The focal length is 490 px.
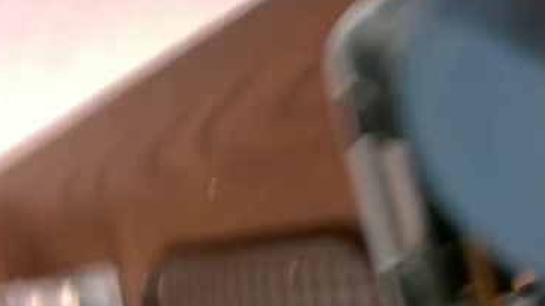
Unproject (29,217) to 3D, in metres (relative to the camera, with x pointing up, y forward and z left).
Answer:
(-0.098, 0.757, 0.364)

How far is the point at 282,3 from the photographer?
419 millimetres

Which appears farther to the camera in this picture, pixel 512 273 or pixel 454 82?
pixel 512 273

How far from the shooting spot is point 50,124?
71.0 centimetres

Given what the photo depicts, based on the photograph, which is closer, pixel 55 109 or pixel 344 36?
pixel 344 36

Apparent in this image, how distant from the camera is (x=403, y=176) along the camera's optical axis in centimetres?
26.5

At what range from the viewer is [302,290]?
39.3 cm

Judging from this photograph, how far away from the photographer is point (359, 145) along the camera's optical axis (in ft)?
0.808

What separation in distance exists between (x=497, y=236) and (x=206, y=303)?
33.0 centimetres

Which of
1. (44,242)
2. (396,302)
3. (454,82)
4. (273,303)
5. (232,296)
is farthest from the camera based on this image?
(44,242)

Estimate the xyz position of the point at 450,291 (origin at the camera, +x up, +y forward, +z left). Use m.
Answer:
(-0.077, 0.257, -0.098)

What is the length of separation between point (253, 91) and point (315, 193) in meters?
0.113

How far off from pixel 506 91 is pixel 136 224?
47.3 centimetres

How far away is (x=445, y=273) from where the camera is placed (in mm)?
259

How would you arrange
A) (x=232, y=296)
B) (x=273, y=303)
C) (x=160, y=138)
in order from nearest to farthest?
1. (x=273, y=303)
2. (x=232, y=296)
3. (x=160, y=138)

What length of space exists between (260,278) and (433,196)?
7.78 inches

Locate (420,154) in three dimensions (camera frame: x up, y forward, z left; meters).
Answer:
(-0.001, 0.225, -0.070)

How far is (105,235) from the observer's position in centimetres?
60.9

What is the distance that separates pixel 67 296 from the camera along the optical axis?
24.09 inches

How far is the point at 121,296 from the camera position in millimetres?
579

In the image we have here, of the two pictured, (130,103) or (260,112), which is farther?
(130,103)

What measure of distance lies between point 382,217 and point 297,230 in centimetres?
16.9

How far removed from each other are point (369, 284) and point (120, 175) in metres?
0.353
